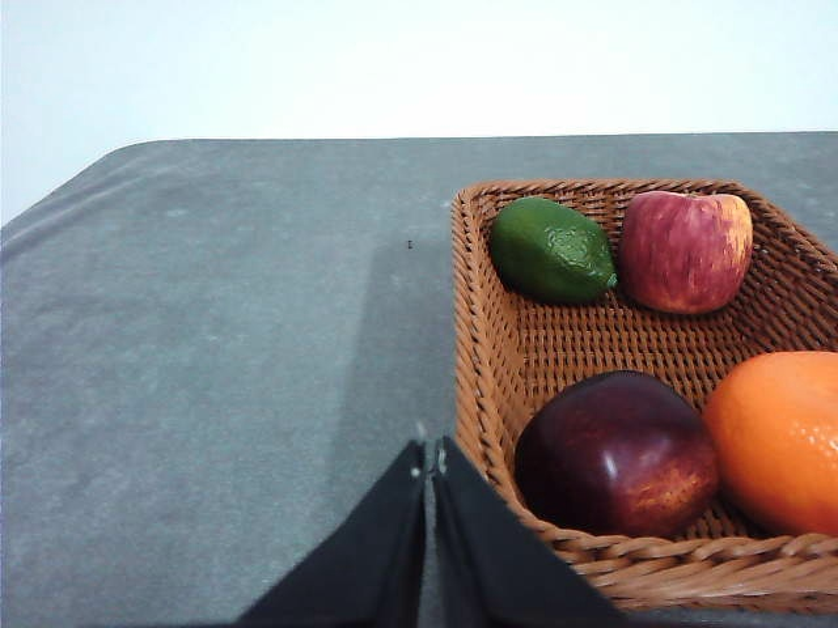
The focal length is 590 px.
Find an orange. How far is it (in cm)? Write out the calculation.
Pixel: (781, 438)
Edges: (771, 353), (771, 527)
Span in pixels = 527 - 353 = 174 px
Actual span ~ 6.5 cm
Distance from the camera = focal length * actual span / span in pixels = 590 * 6.5 / 174 = 22.0 cm
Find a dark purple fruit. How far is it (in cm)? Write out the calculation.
Pixel: (616, 453)
Edges: (515, 453), (715, 453)
Span in pixels = 715 - 515 = 200 px
Actual span ~ 6.8 cm
Distance from the camera = focal length * actual span / span in pixels = 590 * 6.8 / 200 = 20.1 cm
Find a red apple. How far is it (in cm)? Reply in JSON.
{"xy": [685, 249], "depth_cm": 31.8}
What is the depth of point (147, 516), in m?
0.25
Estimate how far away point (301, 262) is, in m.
0.45
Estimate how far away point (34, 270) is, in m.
0.44
